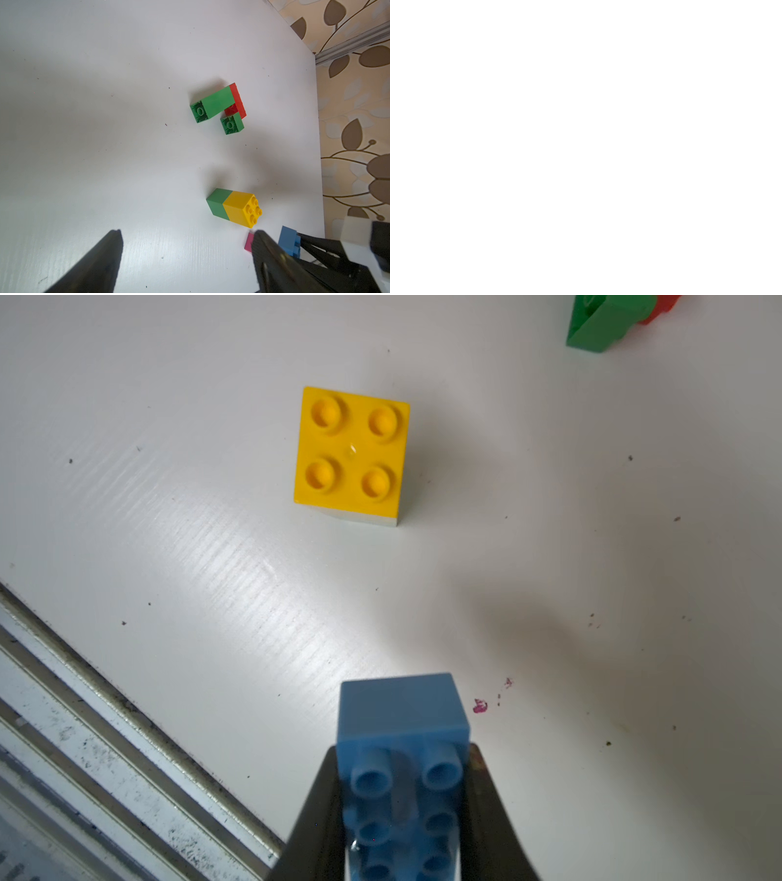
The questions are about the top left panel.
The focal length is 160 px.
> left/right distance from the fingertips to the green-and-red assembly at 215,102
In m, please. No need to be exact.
0.05 m to the right to line up with the green-and-red assembly at 215,102.
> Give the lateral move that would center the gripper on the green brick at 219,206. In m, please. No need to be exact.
It comes to 0.05 m to the right.
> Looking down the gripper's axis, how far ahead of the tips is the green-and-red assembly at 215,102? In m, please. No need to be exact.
I'd say 0.21 m.
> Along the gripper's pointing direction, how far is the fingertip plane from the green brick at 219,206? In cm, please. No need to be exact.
Estimated 13 cm.
